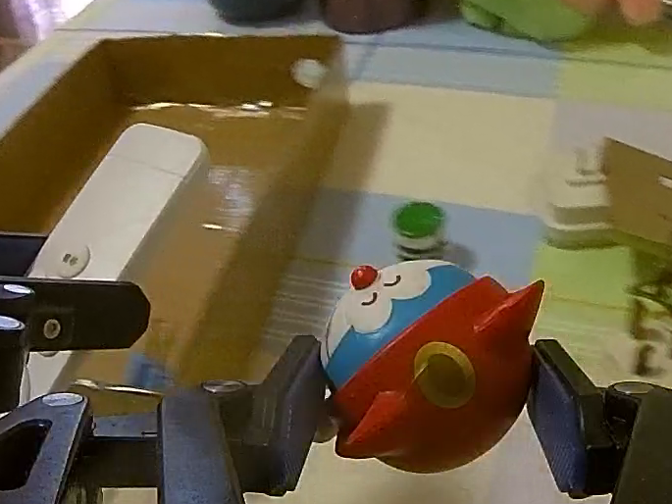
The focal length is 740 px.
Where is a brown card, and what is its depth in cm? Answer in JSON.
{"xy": [659, 197], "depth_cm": 42.2}
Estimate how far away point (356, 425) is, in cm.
12.1
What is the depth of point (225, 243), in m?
0.450
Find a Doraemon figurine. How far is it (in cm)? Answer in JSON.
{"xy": [430, 361], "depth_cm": 11.9}
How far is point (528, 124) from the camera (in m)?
0.544
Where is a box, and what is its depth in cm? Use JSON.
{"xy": [267, 100], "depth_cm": 57.8}
